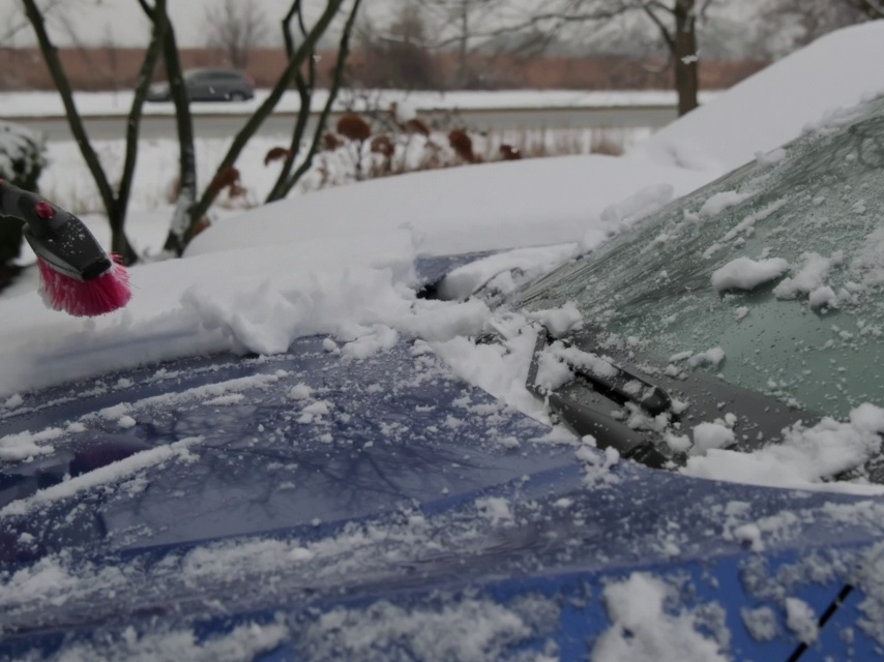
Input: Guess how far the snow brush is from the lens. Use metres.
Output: about 1.75 m
